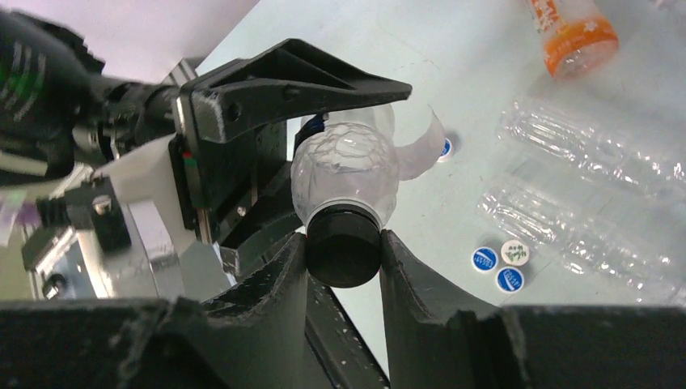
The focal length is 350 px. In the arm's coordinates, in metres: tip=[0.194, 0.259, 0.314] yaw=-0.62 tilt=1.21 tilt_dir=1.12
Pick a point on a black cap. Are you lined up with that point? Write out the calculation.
Black cap: pixel (344, 246)
Where the gripper would land if lowered vertically: (344, 236)
Offset right in the image ≈ 0.010 m
Offset up in the image ≈ -0.007 m
Image right, in the arm's axes = (cos(yaw), sin(yaw)) = (cos(-0.62), sin(-0.62)) = (0.814, -0.581)
Image up, in the arm's axes = (-sin(yaw), cos(yaw)) = (0.581, 0.814)
Move = offset right · image right + offset up · image up = 0.010 · (0.814, -0.581) + (-0.007) · (0.581, 0.814) = (0.004, -0.012) m
Goal = tip + move = (0.194, 0.259) + (0.004, -0.012) = (0.198, 0.247) m
Length of the move = √(0.004² + (-0.012)²) = 0.013 m
Lined up (within 0.02 m)? 0.013 < 0.02, so yes
